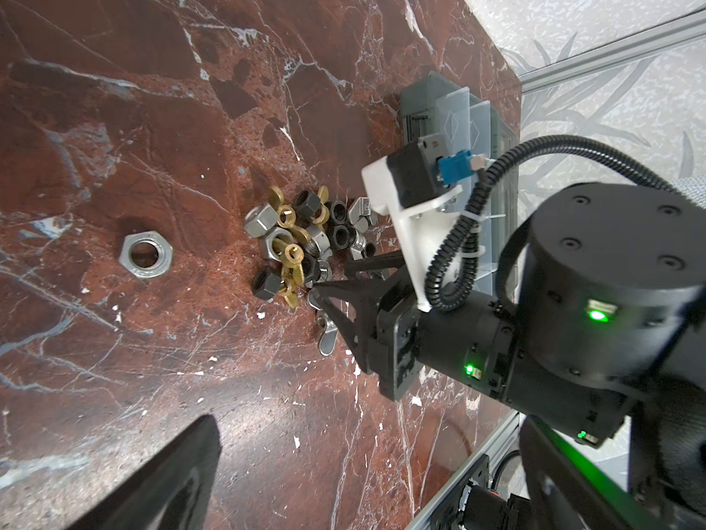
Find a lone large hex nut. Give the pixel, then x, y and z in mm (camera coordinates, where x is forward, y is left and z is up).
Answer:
(146,255), at (183, 121, 5)

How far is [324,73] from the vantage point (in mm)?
269

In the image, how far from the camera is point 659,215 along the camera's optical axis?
0.105m

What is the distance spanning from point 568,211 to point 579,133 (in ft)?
2.296

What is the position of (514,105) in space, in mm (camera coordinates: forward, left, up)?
(628, -355, 327)

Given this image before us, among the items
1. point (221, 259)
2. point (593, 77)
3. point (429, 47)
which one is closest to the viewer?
point (221, 259)

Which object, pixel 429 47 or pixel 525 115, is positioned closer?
pixel 429 47

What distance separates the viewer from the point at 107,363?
0.568 feet

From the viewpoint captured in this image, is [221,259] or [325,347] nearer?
[221,259]

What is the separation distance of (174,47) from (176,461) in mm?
215

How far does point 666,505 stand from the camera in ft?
0.367

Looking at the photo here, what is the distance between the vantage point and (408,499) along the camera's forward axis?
386 millimetres

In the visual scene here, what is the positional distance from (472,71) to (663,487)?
532 mm

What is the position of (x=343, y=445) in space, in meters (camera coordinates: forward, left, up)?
(0.302, 0.008, -0.171)

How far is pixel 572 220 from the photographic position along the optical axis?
0.113 m

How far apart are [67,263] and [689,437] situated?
29.0 centimetres

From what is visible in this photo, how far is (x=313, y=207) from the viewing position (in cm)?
24.0

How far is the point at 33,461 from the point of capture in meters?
0.155
